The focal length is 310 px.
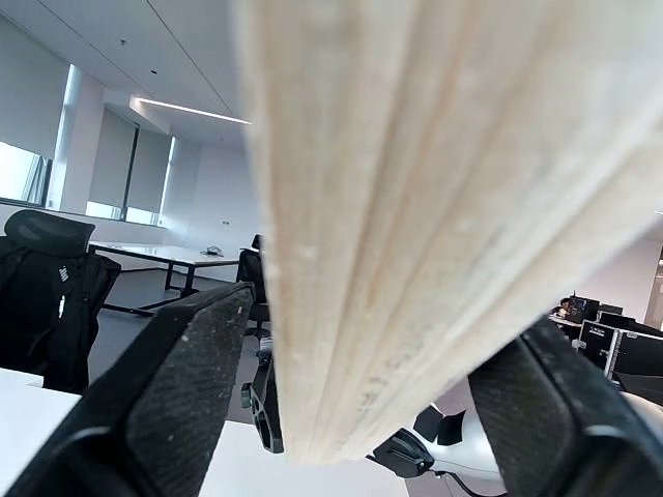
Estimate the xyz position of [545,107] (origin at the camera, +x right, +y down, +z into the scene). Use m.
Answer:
(0.027, -0.022, 0.042)

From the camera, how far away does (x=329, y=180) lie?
48mm

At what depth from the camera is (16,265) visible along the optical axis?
113.3 centimetres

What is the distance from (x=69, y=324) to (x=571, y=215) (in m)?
1.511

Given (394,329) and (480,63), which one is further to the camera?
(394,329)

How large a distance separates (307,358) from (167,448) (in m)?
0.032

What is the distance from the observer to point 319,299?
0.062 meters

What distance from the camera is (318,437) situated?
0.370 ft

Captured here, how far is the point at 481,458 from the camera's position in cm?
33.4

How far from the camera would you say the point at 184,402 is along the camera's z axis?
63 millimetres

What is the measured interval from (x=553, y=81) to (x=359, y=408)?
8.6 cm

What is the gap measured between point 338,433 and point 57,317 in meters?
1.448

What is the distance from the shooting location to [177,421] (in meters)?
0.061

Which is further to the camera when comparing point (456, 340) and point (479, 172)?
point (456, 340)

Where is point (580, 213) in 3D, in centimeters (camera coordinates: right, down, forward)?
(3.8, -0.9, 5.1)

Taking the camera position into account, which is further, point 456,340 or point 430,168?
point 456,340

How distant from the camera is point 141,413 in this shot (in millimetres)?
52

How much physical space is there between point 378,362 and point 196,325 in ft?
0.137

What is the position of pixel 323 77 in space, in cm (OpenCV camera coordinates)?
(-0.2, -2.5, 4.1)

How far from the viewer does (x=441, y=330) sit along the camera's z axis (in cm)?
6.6

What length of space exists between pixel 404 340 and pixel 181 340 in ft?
0.150
